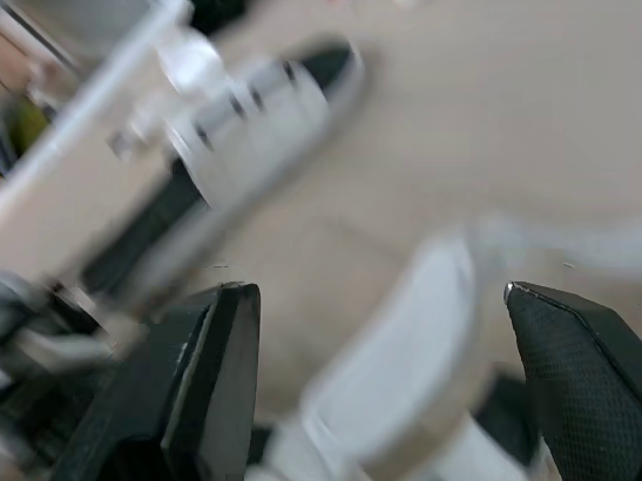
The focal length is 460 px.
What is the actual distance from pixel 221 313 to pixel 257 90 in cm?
24.5

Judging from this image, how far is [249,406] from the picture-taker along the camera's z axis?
8.1 cm

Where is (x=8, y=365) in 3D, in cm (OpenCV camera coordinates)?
(-13.8, 5.5, 20.5)

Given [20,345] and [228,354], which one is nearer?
[228,354]

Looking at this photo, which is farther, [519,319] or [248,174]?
[248,174]

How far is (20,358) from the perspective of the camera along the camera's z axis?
0.692 feet

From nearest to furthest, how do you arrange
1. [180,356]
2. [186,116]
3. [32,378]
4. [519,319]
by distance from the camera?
[180,356] < [519,319] < [32,378] < [186,116]

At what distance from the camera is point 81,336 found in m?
0.246

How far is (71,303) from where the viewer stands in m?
0.268

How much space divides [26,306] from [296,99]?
0.199 m

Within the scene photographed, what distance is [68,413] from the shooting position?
0.209 m

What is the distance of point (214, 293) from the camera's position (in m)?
0.081

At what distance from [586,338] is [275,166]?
0.272m

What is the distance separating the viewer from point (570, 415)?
0.073m

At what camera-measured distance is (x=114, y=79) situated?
742 mm

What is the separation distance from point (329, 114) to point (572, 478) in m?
0.286

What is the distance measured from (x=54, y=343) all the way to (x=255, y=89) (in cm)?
18.3

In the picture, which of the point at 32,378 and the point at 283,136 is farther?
the point at 283,136

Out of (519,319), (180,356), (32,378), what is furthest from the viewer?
(32,378)

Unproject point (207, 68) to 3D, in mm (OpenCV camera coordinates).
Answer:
(-88, -133, 363)

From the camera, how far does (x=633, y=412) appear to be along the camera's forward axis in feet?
0.192

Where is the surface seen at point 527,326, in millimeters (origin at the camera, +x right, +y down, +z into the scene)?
(42, 18, 92)

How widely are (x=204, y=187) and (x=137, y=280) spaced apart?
8.2 cm
